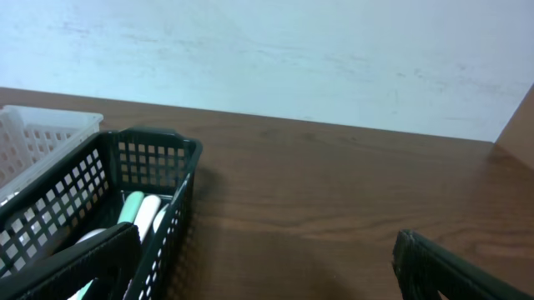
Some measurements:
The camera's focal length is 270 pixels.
[request] left or right of the jaws: the dark basket at pixel (132, 159)
[reply] Horizontally, the dark basket at pixel (132, 159) is offset from the gripper to the left.
[request] depth from camera for the dark basket at pixel (132, 159)
[reply] The dark basket at pixel (132, 159) has a depth from the camera of 33.2 centimeters.
[request] Estimate how much forward motion is left before the fingertips come level with the white basket at pixel (42, 132).
[reply] In the pointing direction, the distance still to close between the jaws and the white basket at pixel (42, 132) is 24.4 centimeters.
